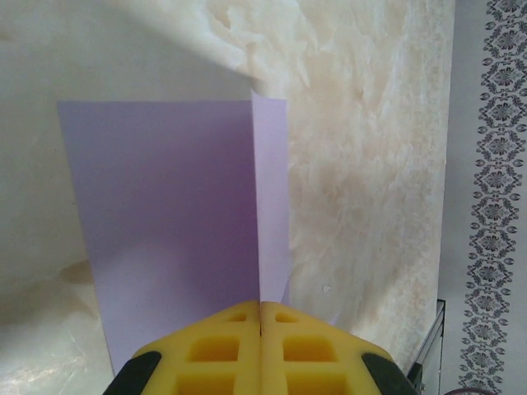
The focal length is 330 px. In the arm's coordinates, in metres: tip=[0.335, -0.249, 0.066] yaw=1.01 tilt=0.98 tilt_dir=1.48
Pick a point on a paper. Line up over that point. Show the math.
Paper: pixel (184, 246)
Spot straight below the gripper: (156, 283)
Error right in the picture ≈ 0.013 m
Error up in the picture ≈ 0.012 m
Picture right, in the arm's axes = (cos(yaw), sin(yaw)) = (cos(1.01), sin(1.01)) = (0.532, 0.847)
Picture up, in the arm's axes = (-sin(yaw), cos(yaw)) = (-0.847, 0.532)
Move = error right × picture right + error up × picture up = 0.013 × (0.532, 0.847) + 0.012 × (-0.847, 0.532) = (-0.003, 0.017) m
Goal = tip + move = (0.335, -0.249) + (-0.003, 0.017) = (0.332, -0.232) m
Length of the move = √((-0.003)² + 0.017²) = 0.017 m
Lined up to begin with (within 0.02 m)? 0.017 < 0.02, so yes
